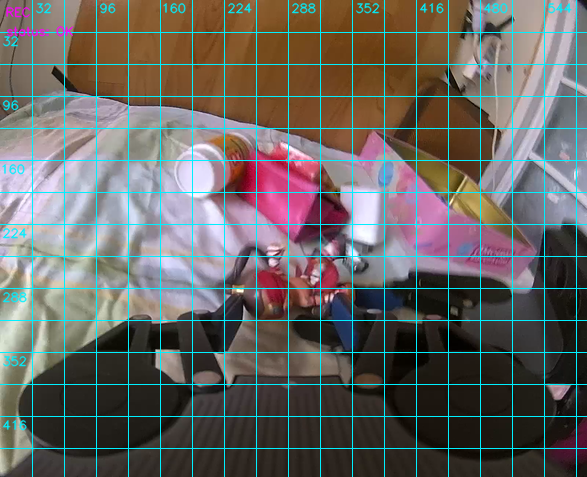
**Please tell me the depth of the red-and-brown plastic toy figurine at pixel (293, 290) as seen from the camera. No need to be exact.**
15 centimetres

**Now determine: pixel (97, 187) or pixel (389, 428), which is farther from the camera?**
Pixel (97, 187)

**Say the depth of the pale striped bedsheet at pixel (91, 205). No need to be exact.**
19 centimetres

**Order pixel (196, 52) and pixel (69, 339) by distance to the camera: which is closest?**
Pixel (69, 339)

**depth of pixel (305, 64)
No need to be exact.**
43 centimetres

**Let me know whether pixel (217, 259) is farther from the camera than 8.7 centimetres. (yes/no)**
Yes

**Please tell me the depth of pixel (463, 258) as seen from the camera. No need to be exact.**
33 centimetres

